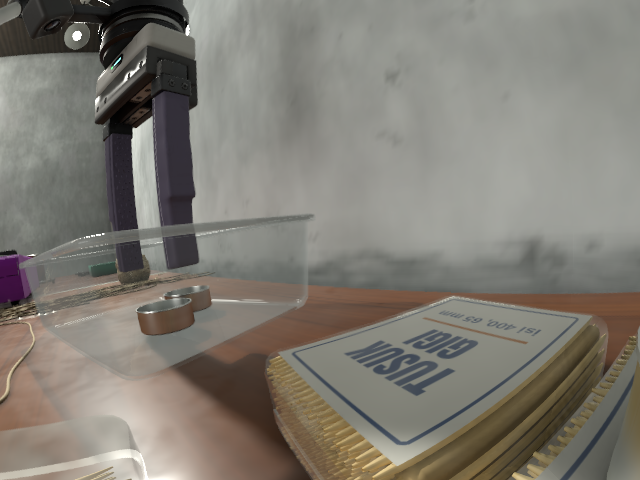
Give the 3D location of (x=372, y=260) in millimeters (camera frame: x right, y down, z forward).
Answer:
(46, 18, 277)

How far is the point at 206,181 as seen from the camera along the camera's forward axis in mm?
525

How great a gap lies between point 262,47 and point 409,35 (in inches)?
8.71

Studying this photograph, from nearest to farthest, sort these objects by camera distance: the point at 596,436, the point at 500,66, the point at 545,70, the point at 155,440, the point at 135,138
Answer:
the point at 596,436, the point at 155,440, the point at 545,70, the point at 500,66, the point at 135,138

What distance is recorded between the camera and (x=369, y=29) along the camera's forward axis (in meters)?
0.239

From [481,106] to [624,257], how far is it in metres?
0.133

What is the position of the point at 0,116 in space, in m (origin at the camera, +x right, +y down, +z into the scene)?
(-2.474, -0.956, 1.480)

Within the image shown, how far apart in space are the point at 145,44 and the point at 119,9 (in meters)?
0.047

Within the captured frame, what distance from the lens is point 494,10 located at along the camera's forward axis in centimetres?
15.8

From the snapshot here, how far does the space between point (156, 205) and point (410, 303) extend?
0.833 meters

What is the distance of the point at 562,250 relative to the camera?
6.25 inches

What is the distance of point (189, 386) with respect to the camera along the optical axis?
0.360ft

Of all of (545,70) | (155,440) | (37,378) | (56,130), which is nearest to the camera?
(155,440)

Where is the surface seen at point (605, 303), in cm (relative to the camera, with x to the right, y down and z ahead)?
(13.5, 3.0, 10.8)

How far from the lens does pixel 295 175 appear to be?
341 millimetres

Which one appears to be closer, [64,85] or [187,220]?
[187,220]

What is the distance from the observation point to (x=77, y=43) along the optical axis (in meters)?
1.360

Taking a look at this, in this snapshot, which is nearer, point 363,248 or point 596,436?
point 596,436

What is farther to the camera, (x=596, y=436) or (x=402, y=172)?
(x=402, y=172)

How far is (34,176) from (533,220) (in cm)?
279.9

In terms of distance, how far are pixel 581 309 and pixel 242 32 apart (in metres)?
0.491

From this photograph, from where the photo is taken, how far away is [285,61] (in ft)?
1.073

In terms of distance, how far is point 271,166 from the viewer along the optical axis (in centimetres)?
37.3
